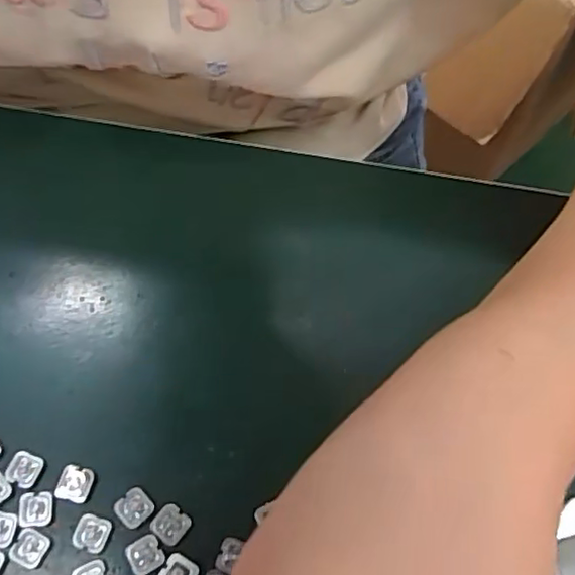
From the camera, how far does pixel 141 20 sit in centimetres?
21.8

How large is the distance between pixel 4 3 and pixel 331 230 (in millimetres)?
149

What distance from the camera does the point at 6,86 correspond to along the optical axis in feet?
0.959

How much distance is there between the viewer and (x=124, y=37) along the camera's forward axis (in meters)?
0.223

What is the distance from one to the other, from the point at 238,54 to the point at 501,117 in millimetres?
694

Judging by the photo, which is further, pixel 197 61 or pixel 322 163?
pixel 322 163

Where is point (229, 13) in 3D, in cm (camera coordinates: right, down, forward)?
(-2.0, -9.3, 21.3)

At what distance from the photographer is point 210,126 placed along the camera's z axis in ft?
0.955

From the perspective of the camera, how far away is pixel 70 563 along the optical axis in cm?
17.5

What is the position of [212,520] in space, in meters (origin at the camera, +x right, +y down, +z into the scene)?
(-0.024, 0.073, 0.184)

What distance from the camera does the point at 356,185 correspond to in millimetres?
266

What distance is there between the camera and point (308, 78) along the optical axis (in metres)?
0.244

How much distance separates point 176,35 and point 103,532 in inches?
6.71

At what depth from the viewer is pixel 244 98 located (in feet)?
0.941

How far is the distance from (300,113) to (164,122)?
63mm

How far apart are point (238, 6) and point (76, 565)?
0.616ft

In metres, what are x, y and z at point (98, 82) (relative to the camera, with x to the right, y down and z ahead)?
(-0.085, -0.091, 0.276)

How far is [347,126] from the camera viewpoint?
344 millimetres
